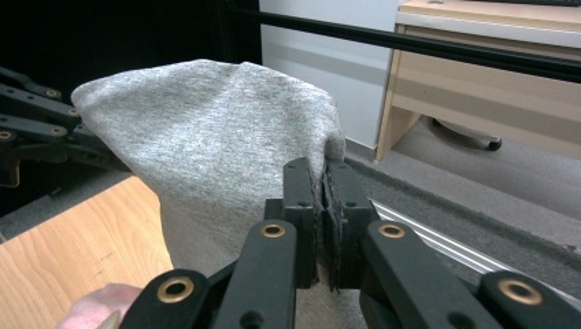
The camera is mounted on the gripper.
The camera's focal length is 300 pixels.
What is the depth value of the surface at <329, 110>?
About 12.2 centimeters.
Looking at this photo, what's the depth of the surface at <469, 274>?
About 103.6 centimeters.
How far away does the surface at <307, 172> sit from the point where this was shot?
About 9.8 centimeters.
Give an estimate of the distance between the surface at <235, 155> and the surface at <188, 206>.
About 3.4 centimeters.
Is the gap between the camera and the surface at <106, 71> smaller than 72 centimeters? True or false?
False.
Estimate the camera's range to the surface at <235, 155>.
About 12.6 centimeters.
